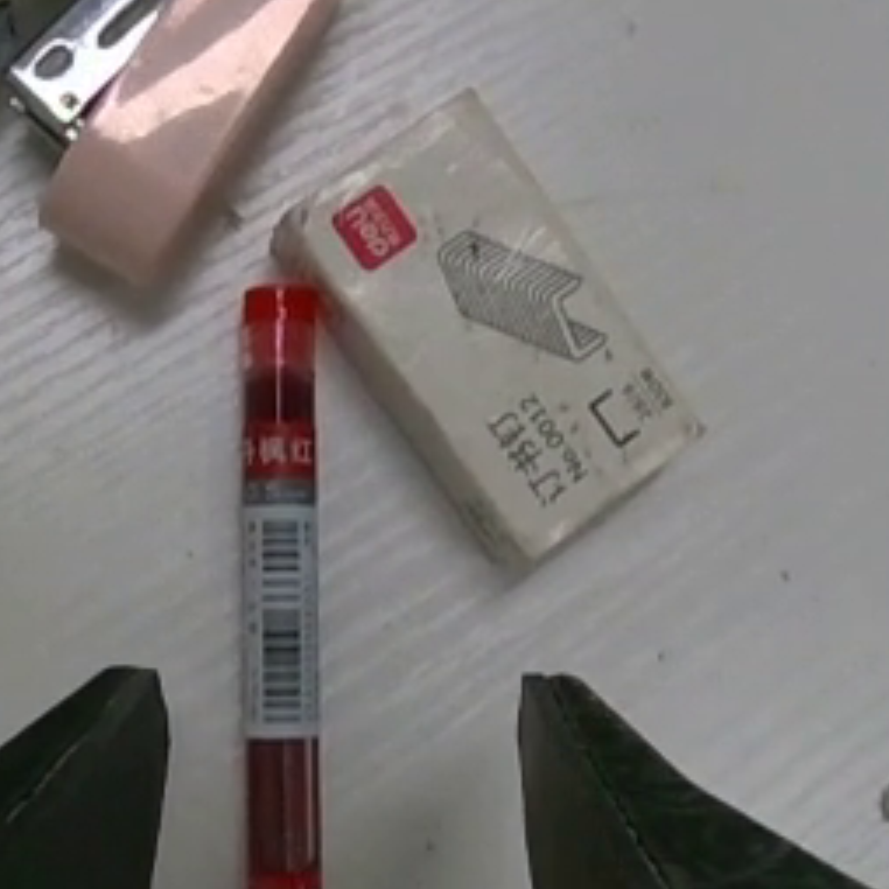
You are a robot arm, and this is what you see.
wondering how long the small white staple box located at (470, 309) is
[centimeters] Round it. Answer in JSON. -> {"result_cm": 5}
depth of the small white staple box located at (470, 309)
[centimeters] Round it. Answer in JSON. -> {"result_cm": 17}
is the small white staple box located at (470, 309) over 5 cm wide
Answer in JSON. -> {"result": false}
